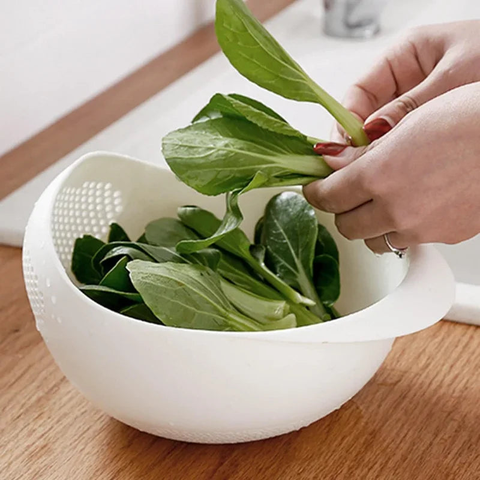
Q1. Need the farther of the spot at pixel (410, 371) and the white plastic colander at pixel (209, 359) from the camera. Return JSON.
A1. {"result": "spot at pixel (410, 371)"}

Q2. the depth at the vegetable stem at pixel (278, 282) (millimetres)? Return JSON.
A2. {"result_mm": 911}

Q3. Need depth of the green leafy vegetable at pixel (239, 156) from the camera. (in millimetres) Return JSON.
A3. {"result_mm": 867}

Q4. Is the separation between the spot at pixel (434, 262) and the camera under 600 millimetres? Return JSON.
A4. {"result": false}

